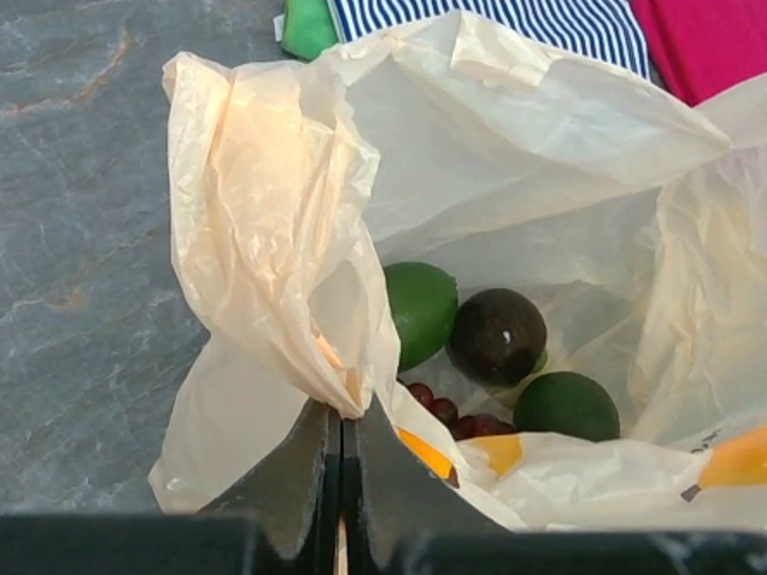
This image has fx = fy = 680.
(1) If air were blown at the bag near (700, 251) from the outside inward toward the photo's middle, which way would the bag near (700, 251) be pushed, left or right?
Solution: left
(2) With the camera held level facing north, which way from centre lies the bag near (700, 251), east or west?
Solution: east
